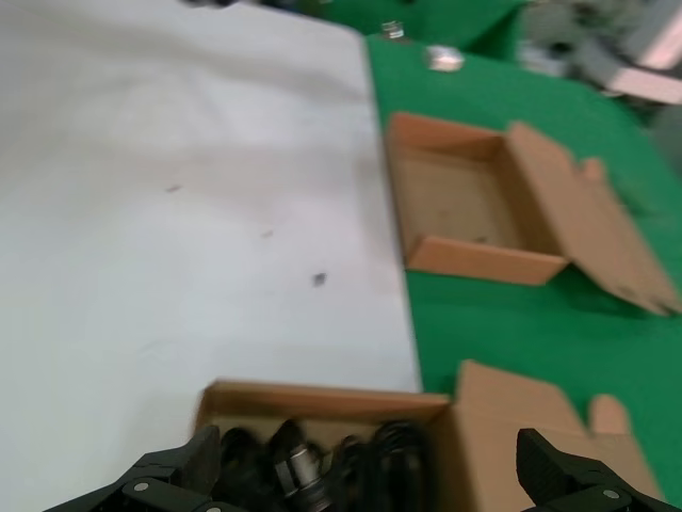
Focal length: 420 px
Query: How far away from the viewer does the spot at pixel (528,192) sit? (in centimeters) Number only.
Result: 55.5
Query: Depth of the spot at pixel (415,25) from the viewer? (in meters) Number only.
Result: 1.301
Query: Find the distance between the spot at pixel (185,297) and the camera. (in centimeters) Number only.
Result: 37.9
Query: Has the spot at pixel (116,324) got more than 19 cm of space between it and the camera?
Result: Yes
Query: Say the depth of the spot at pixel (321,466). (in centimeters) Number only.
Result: 29.8
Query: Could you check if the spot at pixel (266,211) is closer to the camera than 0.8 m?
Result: Yes
